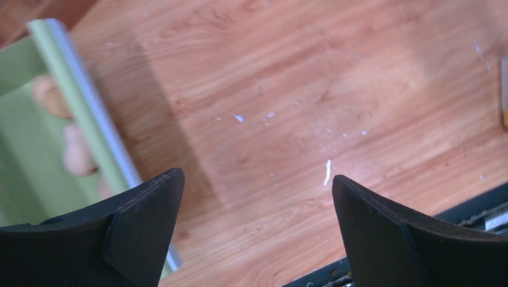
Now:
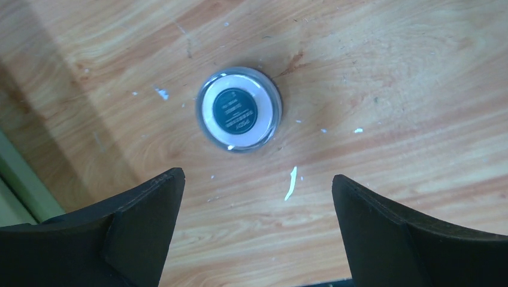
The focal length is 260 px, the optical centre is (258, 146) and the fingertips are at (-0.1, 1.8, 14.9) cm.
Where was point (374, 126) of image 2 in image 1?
[372, 130]
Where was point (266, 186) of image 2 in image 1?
[310, 177]
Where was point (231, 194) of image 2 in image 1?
[285, 186]
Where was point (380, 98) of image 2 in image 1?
[372, 114]
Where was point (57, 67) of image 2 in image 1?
[159, 104]
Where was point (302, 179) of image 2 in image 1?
[334, 168]
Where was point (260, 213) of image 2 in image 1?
[307, 199]
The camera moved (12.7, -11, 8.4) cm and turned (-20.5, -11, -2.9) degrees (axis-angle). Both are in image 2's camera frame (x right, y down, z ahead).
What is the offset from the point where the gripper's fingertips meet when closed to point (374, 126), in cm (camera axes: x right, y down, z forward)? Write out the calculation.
Match in image 1: (372, 130)
Lens distortion: small
Corrected for the turn = (372, 130) rotated by (20.5, 11, 2.9) degrees = (457, 30)
Disparity in y = 30 − 126 = -96 px
Pixels from centre = 30 − 146 = -116 px
Depth = (focal length × move down − pixels from centre × move ahead) / disparity = (260 × (-11) − (-116) × 8.4) / (-96) = (-2860 − (-974.4)) / (-96) = -1885.6 / (-96) = 19.6 cm
Right of the camera = (x − centre x) × depth / focal length = (374 − 258) × 19.6 / 260 = 8.7 cm
Down from the camera = (y − centre y) × depth / focal length = (126 − 146) × 19.6 / 260 = -1.5 cm
Offset = (right, down, depth) − fingertips = (8.7, -1.5, 19.6) − (-0.1, 1.8, 14.9) = (8.8, -3.3, 4.7) cm
If I closed now, would that point be between the fingertips? no
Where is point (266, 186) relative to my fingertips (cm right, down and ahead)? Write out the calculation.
Match in image 1: (310, 177)
Lens distortion: small
Corrected for the turn = (310, 177) rotated by (20.5, 11, 2.9) degrees = (368, 86)
Disparity in x = 368 − 266 = 102 px
Pixels from centre = 368 − 258 = 110 px
Depth = (focal length × move right − pixels from centre × move ahead) / disparity = (260 × 12.7 − 110 × 8.4) / 102 = (3302 − 924) / 102 = 2378 / 102 = 23.3 cm
Right of the camera = (x − centre x) × depth / focal length = (266 − 258) × 23.3 / 260 = 0.7 cm
Down from the camera = (y − centre y) × depth / focal length = (186 − 146) × 23.3 / 260 = 3.6 cm
Offset = (right, down, depth) − fingertips = (0.7, 3.6, 23.3) − (-0.1, 1.8, 14.9) = (0.8, 1.8, 8.4) cm
If I closed now, would that point be between the fingertips? no
